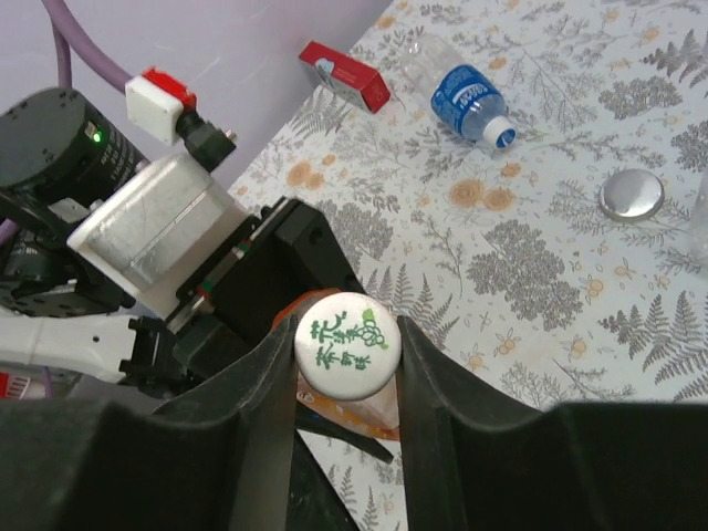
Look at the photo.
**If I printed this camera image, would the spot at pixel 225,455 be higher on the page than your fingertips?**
No.

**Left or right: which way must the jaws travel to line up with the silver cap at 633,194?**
Right.

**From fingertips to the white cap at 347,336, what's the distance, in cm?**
About 2.8 cm.

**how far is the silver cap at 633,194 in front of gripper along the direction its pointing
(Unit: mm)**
About 236 mm.

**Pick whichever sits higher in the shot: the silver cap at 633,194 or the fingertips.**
The silver cap at 633,194.

